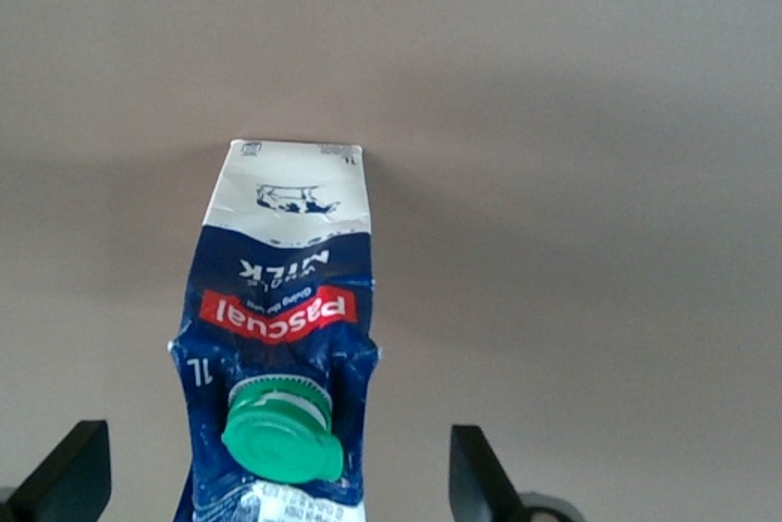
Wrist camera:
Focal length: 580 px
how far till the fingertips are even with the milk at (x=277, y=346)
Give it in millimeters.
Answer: 14 millimeters
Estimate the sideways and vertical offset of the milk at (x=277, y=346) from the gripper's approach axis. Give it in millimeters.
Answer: 3 millimeters left, 23 millimeters up
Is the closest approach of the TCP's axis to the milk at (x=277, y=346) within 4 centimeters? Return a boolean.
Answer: True
